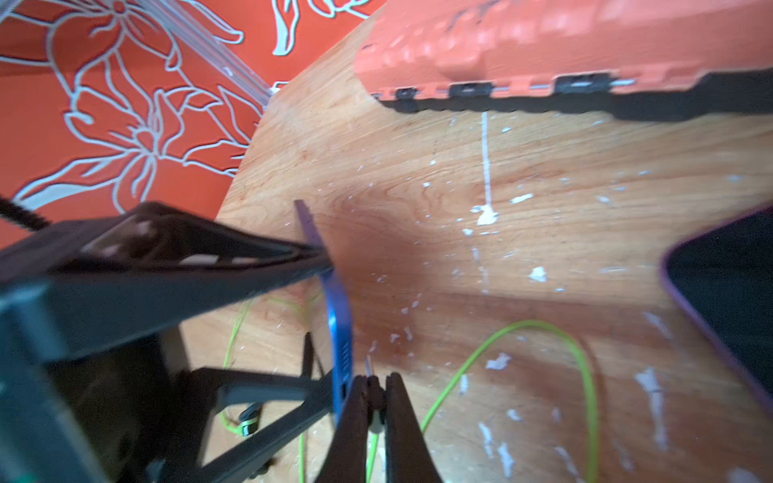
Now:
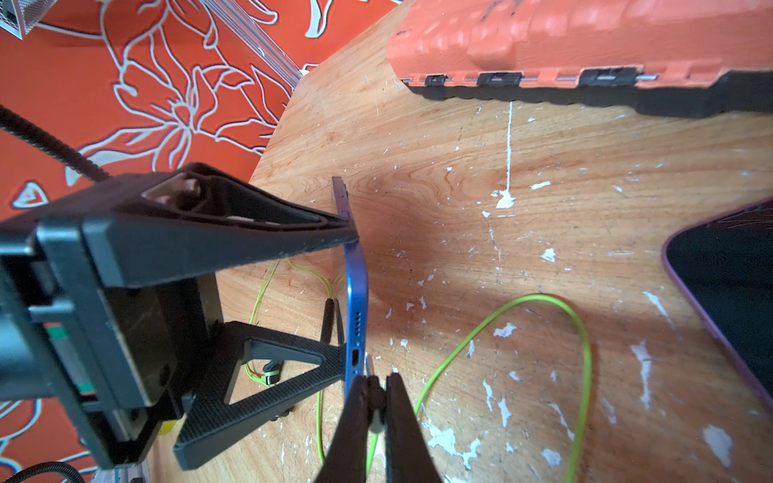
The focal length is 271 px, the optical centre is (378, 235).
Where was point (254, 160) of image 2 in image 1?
[226, 183]
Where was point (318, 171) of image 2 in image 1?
[292, 192]
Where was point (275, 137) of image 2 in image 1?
[247, 158]
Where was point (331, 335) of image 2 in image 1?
[312, 373]
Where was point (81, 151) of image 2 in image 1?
[27, 189]
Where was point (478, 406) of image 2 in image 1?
[476, 453]
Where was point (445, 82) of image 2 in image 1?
[415, 95]
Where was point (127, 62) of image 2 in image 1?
[80, 88]
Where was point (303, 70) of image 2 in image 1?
[274, 88]
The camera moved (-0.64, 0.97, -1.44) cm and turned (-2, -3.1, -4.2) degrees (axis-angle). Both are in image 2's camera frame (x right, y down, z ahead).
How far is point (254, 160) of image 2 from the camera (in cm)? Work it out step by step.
Match in image 1: (226, 183)
Lens distortion: small
With the camera's turn undone = (226, 183) rotated by (2, 3.1, 4.2) degrees = (248, 164)
Shift in x = 248 - 254 = -6 px, too small to triangulate
Depth by eye ~ 64.7 cm
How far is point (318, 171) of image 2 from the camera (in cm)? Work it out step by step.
Match in image 1: (292, 192)
Lens distortion: small
With the camera's turn undone = (292, 192) rotated by (2, 3.1, 4.2) degrees = (311, 177)
Shift in x = 311 - 318 = -7 px, too small to triangulate
Depth by eye ~ 38.0 cm
